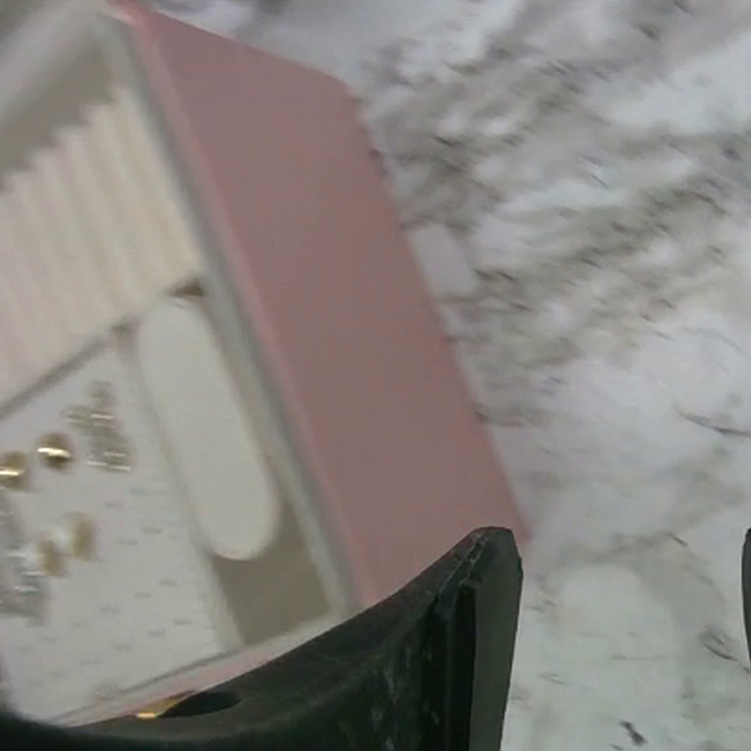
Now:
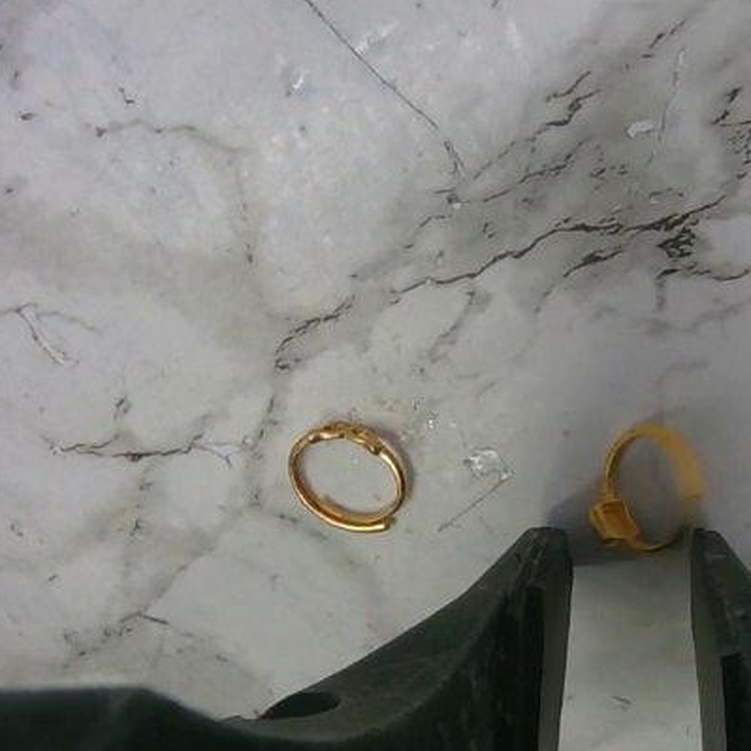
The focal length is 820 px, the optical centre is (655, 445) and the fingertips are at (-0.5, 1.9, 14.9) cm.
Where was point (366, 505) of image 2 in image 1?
out of view
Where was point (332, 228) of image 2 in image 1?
out of view
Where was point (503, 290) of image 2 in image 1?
out of view
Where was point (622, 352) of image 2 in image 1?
out of view
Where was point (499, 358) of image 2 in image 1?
out of view
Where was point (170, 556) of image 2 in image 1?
[712, 500]
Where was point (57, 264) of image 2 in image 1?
[741, 313]
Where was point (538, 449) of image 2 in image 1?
out of view
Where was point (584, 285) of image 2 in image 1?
out of view
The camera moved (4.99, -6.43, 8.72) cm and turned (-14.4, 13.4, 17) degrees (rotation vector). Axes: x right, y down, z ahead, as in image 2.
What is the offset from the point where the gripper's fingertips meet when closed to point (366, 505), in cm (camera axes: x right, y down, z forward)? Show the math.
In image 1: out of view, so can't triangulate
Estimated depth ~ 15.1 cm
Right of the camera = (x - centre x) * depth / focal length = (366 - 655) * 15.1 / 820 = -5.3 cm
Down from the camera = (y - centre y) * depth / focal length = (505 - 445) * 15.1 / 820 = 1.1 cm
From the fingertips = (right, down, depth) - fingertips = (-5.3, 1.1, 15.1) - (-0.5, 1.9, 14.9) = (-4.8, -0.8, 0.2) cm
Is that point where the fingertips would close? maybe
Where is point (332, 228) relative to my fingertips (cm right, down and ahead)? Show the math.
In image 1: out of view, so can't triangulate
Estimated depth ~ 13.0 cm
Right of the camera = (x - centre x) * depth / focal length = (332 - 655) * 13.0 / 820 = -5.1 cm
Down from the camera = (y - centre y) * depth / focal length = (228 - 445) * 13.0 / 820 = -3.4 cm
From the fingertips = (right, down, depth) - fingertips = (-5.1, -3.4, 13.0) - (-0.5, 1.9, 14.9) = (-4.6, -5.3, -1.9) cm
Is that point where the fingertips would close? no
